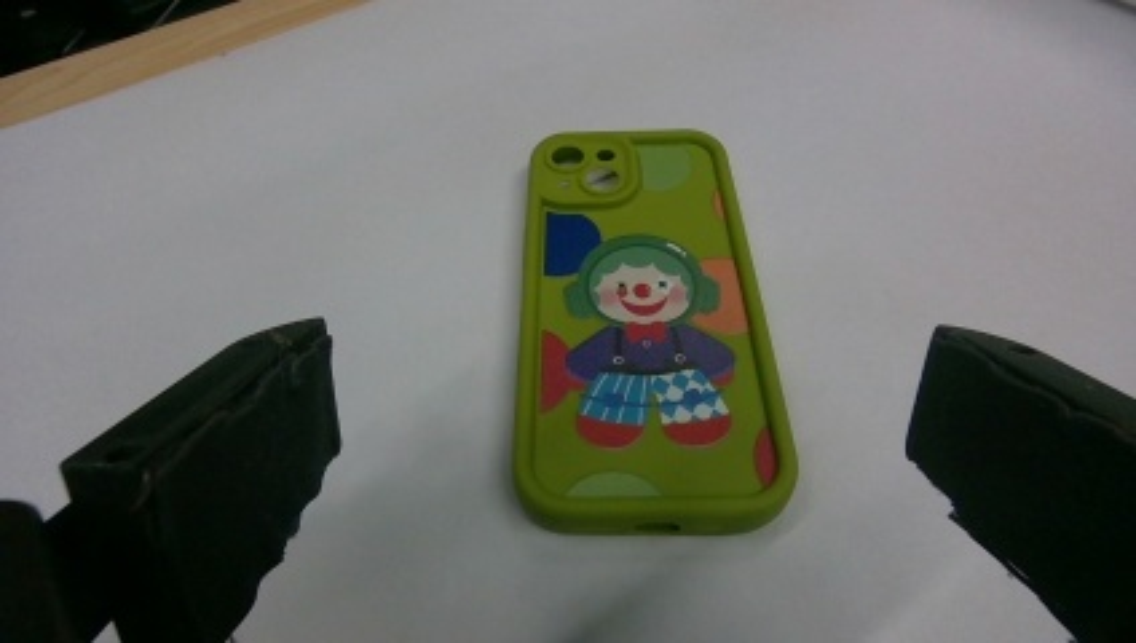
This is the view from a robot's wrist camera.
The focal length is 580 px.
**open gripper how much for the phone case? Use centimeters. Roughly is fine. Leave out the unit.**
7

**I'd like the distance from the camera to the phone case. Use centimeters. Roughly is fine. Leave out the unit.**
16

